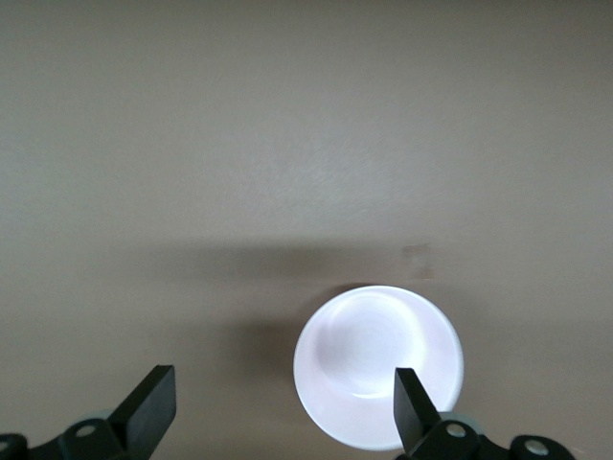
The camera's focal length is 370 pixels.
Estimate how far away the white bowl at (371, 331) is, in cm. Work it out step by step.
Physical span ≈ 12.4 cm
Edges: (308, 414), (444, 315)
Span in pixels = √((444 - 308)² + (414 - 315)²) = 168 px
Depth = focal length × physical span / span in pixels = 370 × 12.4 / 168 = 27.3 cm
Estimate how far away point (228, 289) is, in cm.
30.5
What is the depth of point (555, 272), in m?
0.30
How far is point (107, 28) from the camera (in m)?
0.29
